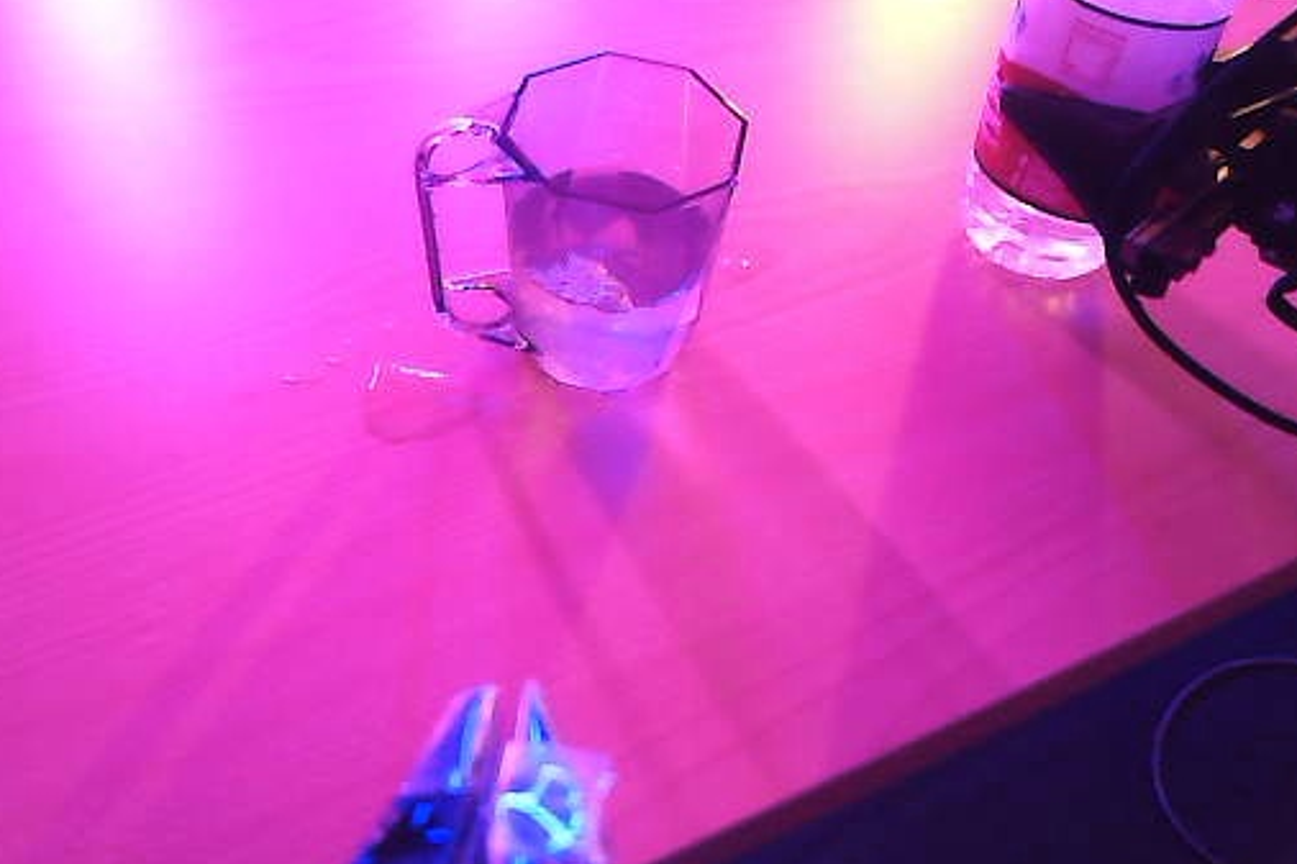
**Question:** Estimate the mug near x=611, y=155's real width, not how big it looks in the image. Reply in plain English.
**Answer:** Around 9.9 cm across.

**Question:** camera to the mug near x=611, y=155 distance pls
Reply in plain English.
**Answer:** Close to 42.0 cm.

